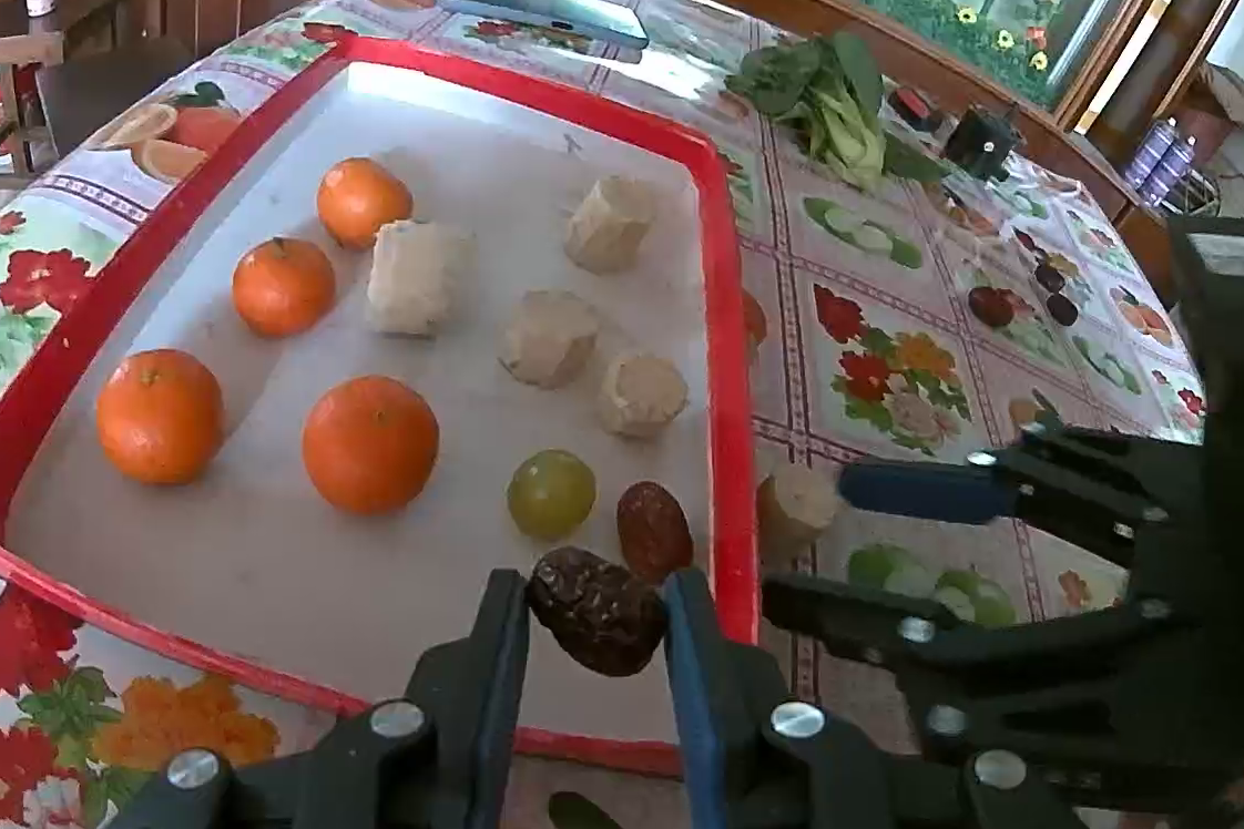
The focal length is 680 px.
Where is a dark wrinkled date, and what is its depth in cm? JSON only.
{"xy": [597, 607], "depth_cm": 11.3}
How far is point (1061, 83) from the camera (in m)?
1.166
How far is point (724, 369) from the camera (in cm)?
22.9
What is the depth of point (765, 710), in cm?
8.1
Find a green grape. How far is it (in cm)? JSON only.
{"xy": [549, 495], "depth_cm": 17.5}
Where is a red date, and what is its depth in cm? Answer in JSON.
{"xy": [651, 531], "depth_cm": 18.5}
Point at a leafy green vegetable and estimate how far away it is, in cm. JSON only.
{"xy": [824, 98], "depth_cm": 42.5}
